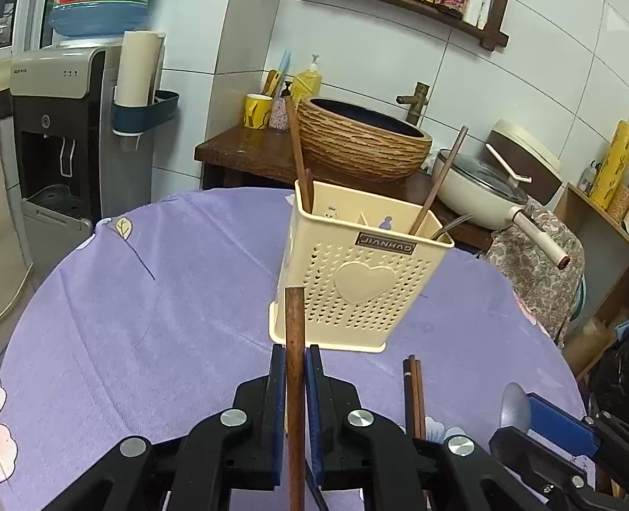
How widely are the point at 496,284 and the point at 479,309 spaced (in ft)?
0.326

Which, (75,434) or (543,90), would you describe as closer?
(75,434)

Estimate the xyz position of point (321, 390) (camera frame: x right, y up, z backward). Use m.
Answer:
(0.002, -0.040, -0.091)

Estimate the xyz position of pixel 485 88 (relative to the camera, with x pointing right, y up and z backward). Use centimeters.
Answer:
(61.6, 60.0, -94.6)

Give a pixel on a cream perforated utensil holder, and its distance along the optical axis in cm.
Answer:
(361, 277), 28.4 cm

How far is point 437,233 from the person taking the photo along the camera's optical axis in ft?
0.959

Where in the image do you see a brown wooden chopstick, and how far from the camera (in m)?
[295,405], 0.116 m

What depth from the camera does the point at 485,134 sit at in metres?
1.038

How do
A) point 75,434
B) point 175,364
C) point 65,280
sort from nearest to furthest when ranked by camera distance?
point 75,434, point 175,364, point 65,280

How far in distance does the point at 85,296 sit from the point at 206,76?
2.135 ft

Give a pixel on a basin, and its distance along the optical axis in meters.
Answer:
(363, 144), 0.727 meters

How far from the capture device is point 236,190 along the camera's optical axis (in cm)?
55.6

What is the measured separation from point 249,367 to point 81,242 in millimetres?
663

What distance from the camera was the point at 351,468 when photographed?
0.212 feet

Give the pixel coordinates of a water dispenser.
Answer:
(65, 139)

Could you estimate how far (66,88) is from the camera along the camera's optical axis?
46.4cm

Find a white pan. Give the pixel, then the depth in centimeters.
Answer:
(486, 187), 68.8 centimeters

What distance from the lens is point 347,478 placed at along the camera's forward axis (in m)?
0.065

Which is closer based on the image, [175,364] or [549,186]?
[175,364]

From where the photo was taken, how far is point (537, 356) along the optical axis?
1.303 feet

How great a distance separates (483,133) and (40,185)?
144.7cm

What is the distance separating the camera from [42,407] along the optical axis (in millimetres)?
185
